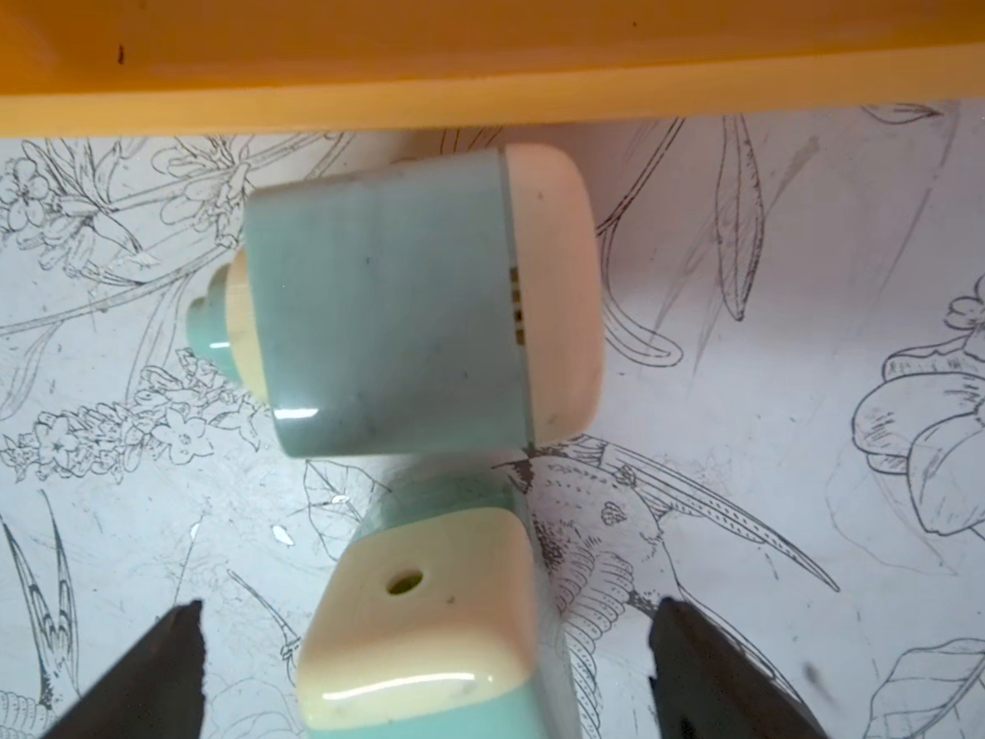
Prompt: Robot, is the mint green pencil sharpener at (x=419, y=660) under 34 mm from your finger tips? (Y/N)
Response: Y

